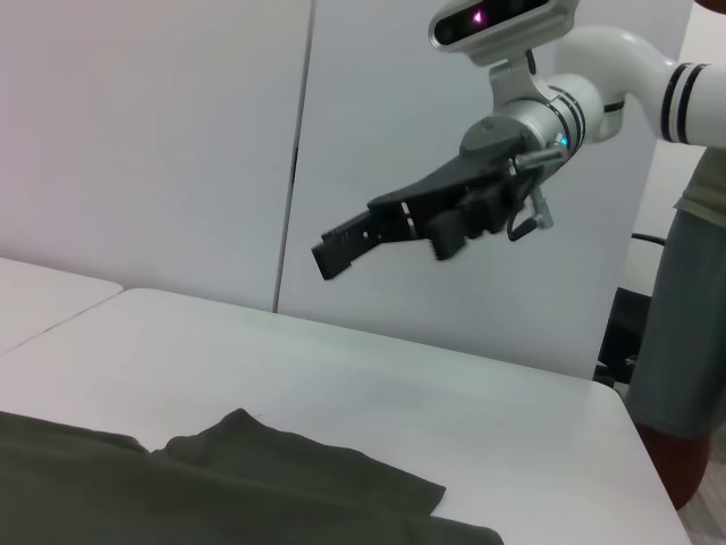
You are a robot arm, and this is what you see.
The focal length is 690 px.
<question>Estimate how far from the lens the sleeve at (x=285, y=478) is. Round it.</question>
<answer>20 inches</answer>
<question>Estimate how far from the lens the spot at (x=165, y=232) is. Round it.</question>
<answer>34 inches</answer>
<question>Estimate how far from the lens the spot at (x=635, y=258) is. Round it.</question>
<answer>91 inches</answer>
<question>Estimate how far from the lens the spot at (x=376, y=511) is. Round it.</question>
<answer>18 inches</answer>
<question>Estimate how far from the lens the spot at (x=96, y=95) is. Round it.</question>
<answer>32 inches</answer>
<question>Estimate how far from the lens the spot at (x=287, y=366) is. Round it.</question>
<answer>27 inches</answer>
